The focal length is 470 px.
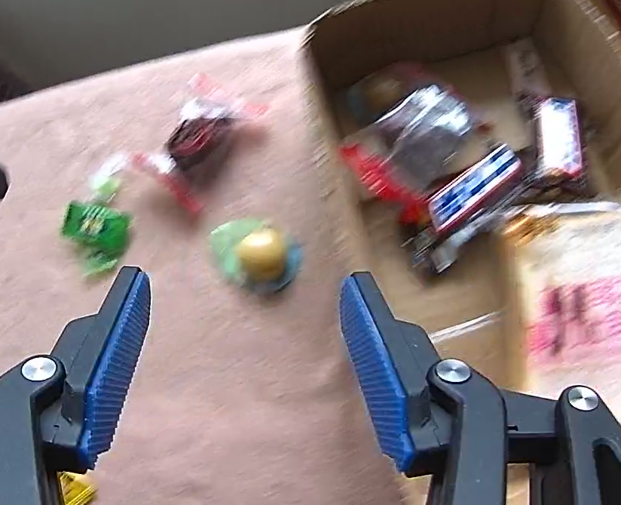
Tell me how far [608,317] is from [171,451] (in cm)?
23.2

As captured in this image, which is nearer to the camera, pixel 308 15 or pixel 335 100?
pixel 335 100

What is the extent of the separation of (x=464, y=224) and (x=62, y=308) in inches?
9.75

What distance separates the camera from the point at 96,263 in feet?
0.907

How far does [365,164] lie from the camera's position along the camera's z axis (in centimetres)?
24.0

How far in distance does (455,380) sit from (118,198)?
263 mm

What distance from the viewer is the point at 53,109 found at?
0.321 metres

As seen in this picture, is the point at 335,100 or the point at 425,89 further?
the point at 335,100

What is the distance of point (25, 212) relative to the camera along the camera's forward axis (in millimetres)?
298

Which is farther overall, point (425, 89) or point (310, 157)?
point (310, 157)

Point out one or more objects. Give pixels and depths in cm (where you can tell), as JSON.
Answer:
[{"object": "dark red snack bag", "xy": [201, 139], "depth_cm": 26.0}, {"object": "cardboard box", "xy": [322, 106]}, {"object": "round yellow sweet", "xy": [261, 256], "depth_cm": 24.7}]

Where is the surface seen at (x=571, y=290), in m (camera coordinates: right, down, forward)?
(0.120, 0.022, 0.190)

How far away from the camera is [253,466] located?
231 millimetres

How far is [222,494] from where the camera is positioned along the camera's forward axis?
8.95 inches

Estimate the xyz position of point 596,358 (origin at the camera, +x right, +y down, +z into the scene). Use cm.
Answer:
(13.1, 5.4, 18.0)

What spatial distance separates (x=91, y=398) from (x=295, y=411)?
0.176 metres

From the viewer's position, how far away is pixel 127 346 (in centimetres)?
9.6

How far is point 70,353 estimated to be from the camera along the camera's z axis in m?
0.082
